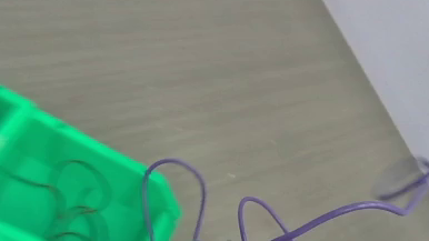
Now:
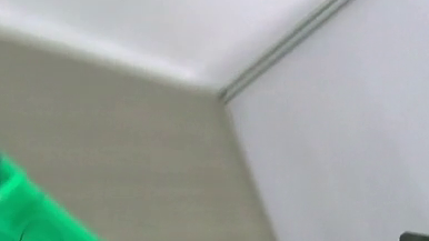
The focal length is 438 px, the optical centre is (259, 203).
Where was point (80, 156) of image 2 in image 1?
[119, 61]
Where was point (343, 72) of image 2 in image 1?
out of view
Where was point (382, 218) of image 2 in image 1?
out of view
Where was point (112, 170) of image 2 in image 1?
[163, 71]
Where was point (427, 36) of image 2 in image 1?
out of view
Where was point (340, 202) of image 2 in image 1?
out of view
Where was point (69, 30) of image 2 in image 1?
out of view
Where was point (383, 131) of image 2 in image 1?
out of view
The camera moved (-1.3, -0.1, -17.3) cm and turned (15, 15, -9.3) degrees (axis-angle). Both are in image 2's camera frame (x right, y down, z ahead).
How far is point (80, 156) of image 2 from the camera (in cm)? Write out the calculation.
In image 1: (119, 61)
Lens distortion: small
Corrected for the turn = (119, 61) rotated by (-15, -15, 9.3) degrees = (9, 140)
Shift in x = 9 - 80 = -71 px
Pixels from centre = 9 - 259 = -250 px
Depth = (focal length * move right - pixels from centre * move ahead) / shift = (438 * (-1.3) - (-250) * (-17.3)) / (-71) = (-569.4 - 4325) / (-71) = -4894.4 / (-71) = 68.9 cm
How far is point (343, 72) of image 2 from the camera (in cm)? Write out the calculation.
In image 1: out of view, so can't triangulate
Estimated depth ~ 96.7 cm
